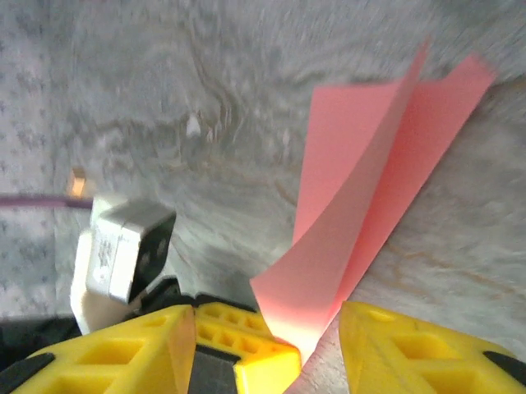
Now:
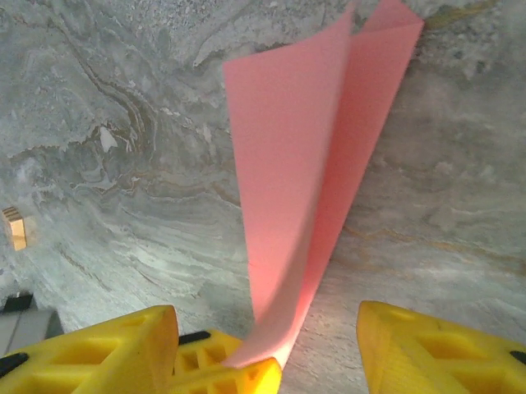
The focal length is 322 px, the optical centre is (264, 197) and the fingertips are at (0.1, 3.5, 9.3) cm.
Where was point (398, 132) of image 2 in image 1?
[458, 168]
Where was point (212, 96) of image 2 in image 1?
[301, 108]
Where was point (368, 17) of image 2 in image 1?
[451, 70]
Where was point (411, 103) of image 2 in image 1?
[475, 146]
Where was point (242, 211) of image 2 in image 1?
[295, 211]
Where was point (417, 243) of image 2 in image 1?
[451, 271]
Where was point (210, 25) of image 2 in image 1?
[319, 50]
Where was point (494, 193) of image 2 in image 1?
out of view
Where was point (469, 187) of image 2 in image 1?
[513, 229]
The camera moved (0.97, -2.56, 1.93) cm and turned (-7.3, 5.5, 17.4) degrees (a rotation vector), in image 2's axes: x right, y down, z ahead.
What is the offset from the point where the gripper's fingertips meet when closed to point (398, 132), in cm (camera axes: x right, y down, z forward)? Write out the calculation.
Same point in image 1: (458, 168)
Lens distortion: small
Without the rotation = (458, 168) rotated by (7.3, -5.5, -17.4) degrees = (401, 77)
Shift in y = 77 - 132 = -55 px
Pixels from centre = 77 - 197 = -120 px
Depth = (focal length * move down - pixels from centre * move ahead) / shift = (322 * (-2.56) - (-120) * 1.93) / (-55) = (-824.32 - (-231.6)) / (-55) = -592.72 / (-55) = 10.8 cm
Right of the camera = (x - centre x) * depth / focal length = (398 - 264) * 10.8 / 322 = 4.5 cm
Down from the camera = (y - centre y) * depth / focal length = (132 - 197) * 10.8 / 322 = -2.2 cm
Offset = (right, down, depth) - fingertips = (4.5, -2.2, 10.8) - (0.1, 3.5, 9.3) = (4.4, -5.7, 1.5) cm
Between the fingers? no
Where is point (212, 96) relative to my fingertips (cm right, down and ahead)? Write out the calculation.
Same point in image 1: (301, 108)
Lens distortion: small
Without the rotation = (301, 108) rotated by (7.3, -5.5, -17.4) degrees = (235, 60)
Shift in y = 60 - 96 = -36 px
Pixels from centre = 60 - 197 = -137 px
Depth = (focal length * move down - pixels from centre * move ahead) / shift = (322 * (-2.56) - (-137) * 1.93) / (-36) = (-824.32 - (-264.41)) / (-36) = -559.91 / (-36) = 15.6 cm
Right of the camera = (x - centre x) * depth / focal length = (212 - 264) * 15.6 / 322 = -2.5 cm
Down from the camera = (y - centre y) * depth / focal length = (96 - 197) * 15.6 / 322 = -4.9 cm
Offset = (right, down, depth) - fingertips = (-2.5, -4.9, 15.6) - (0.1, 3.5, 9.3) = (-2.6, -8.4, 6.3) cm
Between the fingers? no
